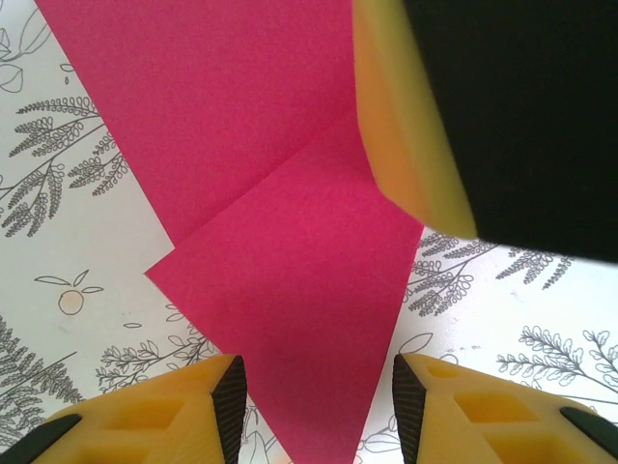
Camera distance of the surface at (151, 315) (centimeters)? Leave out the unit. 11.8
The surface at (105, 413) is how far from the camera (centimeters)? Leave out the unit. 6.5
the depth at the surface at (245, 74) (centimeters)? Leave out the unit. 11.3
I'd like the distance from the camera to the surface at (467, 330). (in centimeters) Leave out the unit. 11.3
